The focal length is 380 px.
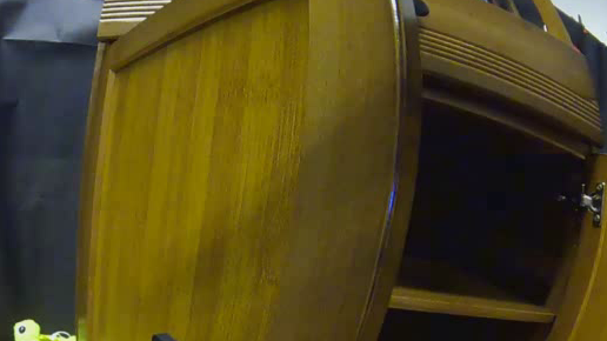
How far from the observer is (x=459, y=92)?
0.339 metres

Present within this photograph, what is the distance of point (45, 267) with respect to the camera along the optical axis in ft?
1.895

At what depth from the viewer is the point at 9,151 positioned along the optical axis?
0.556 metres

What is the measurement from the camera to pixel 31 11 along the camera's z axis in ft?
1.910

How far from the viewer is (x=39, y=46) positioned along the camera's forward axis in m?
0.588

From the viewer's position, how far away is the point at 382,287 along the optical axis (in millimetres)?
111

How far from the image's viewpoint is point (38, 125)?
1.925 ft

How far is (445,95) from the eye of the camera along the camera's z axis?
34.5cm

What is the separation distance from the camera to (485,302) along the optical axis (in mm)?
344
